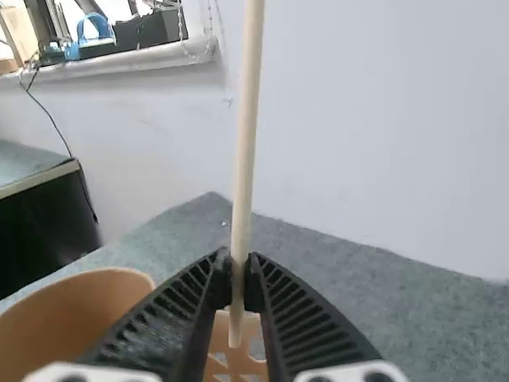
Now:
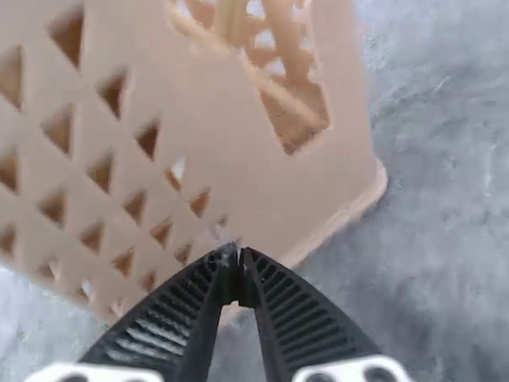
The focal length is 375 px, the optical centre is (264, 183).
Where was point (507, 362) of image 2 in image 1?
out of view
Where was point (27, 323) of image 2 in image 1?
out of view
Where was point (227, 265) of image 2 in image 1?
on the gripper
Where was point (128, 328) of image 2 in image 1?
on the gripper
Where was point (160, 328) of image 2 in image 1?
on the gripper
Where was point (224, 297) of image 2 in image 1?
on the gripper
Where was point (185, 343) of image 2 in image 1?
on the gripper
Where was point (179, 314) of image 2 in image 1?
on the gripper
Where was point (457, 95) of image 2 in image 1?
out of view
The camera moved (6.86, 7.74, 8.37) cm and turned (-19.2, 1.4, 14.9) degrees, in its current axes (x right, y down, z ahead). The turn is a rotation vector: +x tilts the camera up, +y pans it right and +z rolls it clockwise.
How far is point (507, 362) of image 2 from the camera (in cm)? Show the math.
Same point in image 1: out of view, so can't triangulate
Estimated depth ≈ 12.5 cm
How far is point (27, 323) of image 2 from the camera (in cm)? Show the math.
Same point in image 1: out of view, so can't triangulate
Estimated depth ≈ 21.1 cm
